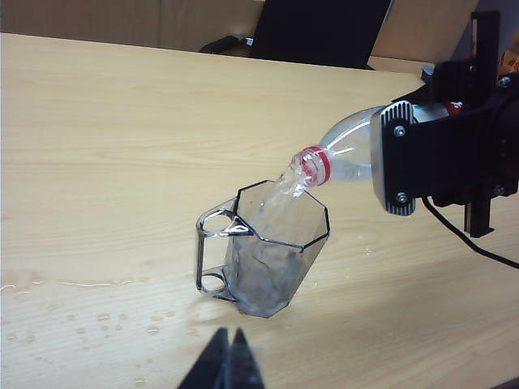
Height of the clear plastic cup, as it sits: 10 cm
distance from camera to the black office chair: 140 cm
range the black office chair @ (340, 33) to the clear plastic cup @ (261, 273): 134 cm
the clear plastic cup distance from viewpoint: 29 cm
